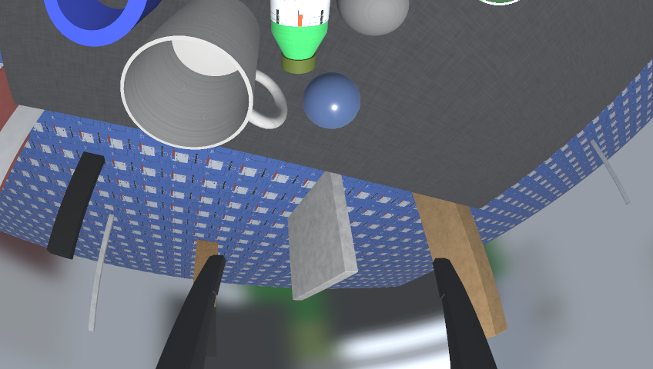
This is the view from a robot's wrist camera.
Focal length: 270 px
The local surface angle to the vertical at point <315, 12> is 63°.
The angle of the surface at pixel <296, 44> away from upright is 65°.
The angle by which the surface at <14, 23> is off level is 0°.
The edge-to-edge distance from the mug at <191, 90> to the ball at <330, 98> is 0.02 metres.
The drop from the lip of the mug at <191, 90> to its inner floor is 0.10 metres.
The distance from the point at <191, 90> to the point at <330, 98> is 0.13 metres.
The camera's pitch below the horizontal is 34°.
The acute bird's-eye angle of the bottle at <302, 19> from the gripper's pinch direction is 85°.
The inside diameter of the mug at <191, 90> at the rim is 0.09 metres.
